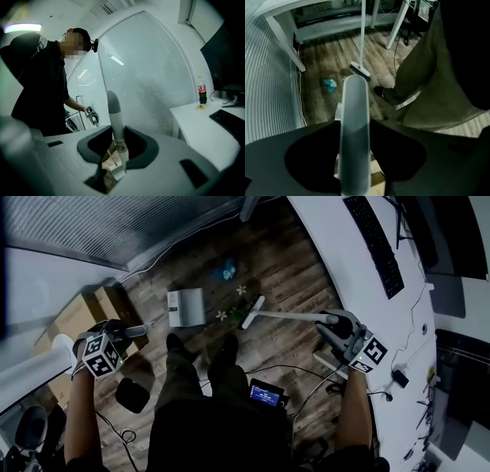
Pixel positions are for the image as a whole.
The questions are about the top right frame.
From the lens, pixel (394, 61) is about 111.1 cm away.
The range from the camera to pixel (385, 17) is 128.0 cm.
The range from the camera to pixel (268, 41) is 38.7 cm.
